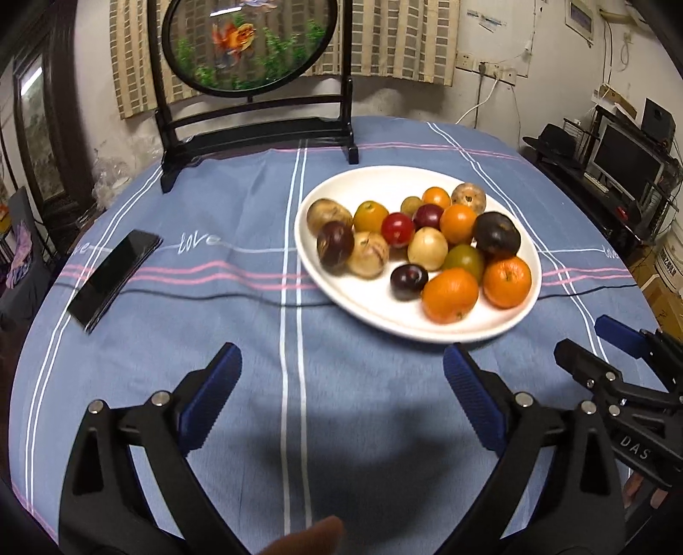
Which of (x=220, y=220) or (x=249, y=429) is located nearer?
(x=249, y=429)

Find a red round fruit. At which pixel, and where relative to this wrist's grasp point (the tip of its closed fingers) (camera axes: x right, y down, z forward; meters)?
(397, 230), offset (0.047, -0.068, 0.085)

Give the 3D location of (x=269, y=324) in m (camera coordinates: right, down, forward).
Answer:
(-0.057, 0.042, 0.200)

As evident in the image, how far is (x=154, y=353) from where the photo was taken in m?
0.177

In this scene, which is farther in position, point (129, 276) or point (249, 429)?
point (129, 276)

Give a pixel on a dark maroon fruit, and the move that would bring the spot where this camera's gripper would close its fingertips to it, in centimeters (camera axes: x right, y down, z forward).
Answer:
(335, 246), offset (-0.4, -5.4, 7.3)

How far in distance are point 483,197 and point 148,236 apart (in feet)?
1.399

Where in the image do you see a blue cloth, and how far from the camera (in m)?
(240, 308), 0.207 m

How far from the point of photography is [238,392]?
16.5cm

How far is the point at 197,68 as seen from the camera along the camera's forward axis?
296mm

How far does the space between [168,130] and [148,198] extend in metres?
0.136

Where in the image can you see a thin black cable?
(212, 294)

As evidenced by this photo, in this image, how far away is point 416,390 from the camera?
16.8 cm

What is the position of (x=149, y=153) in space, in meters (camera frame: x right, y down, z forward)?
(-0.940, -0.574, 0.933)

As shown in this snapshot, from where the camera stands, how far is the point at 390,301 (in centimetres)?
21.6

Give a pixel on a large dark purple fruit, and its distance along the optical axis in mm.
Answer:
(497, 235), 176 mm

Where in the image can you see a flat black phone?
(115, 280)

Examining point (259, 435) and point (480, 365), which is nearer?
point (259, 435)

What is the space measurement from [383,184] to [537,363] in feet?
0.884

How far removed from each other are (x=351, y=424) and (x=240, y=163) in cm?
42.4

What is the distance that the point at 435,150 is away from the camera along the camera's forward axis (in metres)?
0.435

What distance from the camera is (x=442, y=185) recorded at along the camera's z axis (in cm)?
31.8

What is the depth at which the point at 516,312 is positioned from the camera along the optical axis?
6.95 inches
